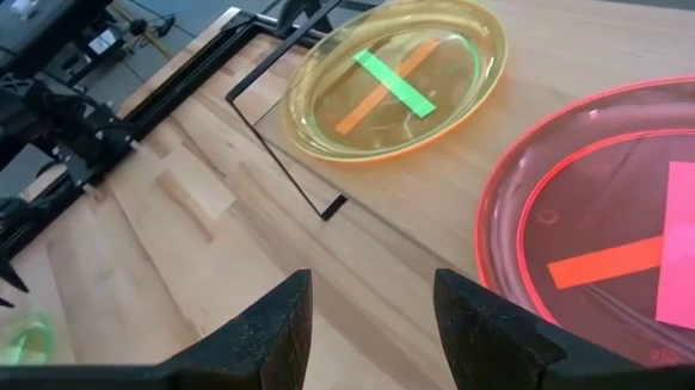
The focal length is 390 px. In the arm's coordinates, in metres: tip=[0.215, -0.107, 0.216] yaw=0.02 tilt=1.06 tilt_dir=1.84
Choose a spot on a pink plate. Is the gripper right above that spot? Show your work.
Pink plate: at (631, 227)
Going straight down, the gripper lands at: (436, 359)
Gap right in the image ≈ 0.090 m
Gap up in the image ≈ 0.043 m
Image right, in the arm's axes = (cos(yaw), sin(yaw)) = (cos(0.02), sin(0.02)) = (1.000, 0.020)
Image up, in the arm's axes = (-sin(yaw), cos(yaw)) = (-0.020, 1.000)
Move = gap right * image right + gap up * image up = 0.090 * (1.000, 0.020) + 0.043 * (-0.020, 1.000) = (0.089, 0.045) m
New position = tip + move = (0.215, -0.107) + (0.089, 0.045) = (0.304, -0.062) m
Distance to move = sqrt(0.089^2 + 0.045^2) = 0.100 m
Lined up (within 0.02 m)? 0.100 >= 0.02, so no
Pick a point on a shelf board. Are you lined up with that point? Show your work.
Shelf board: at (422, 221)
Going straight down, the gripper lands at: (436, 359)
Gap right in the image ≈ 0.003 m
Gap up in the image ≈ 0.072 m
Image right, in the arm's axes = (cos(yaw), sin(yaw)) = (cos(0.02), sin(0.02)) = (1.000, 0.020)
Image up, in the arm's axes = (-sin(yaw), cos(yaw)) = (-0.020, 1.000)
Move = gap right * image right + gap up * image up = 0.003 * (1.000, 0.020) + 0.072 * (-0.020, 1.000) = (0.002, 0.072) m
New position = tip + move = (0.215, -0.107) + (0.002, 0.072) = (0.217, -0.035) m
Distance to move = sqrt(0.002^2 + 0.072^2) = 0.072 m
Lined up (within 0.02 m)? 0.072 >= 0.02, so no
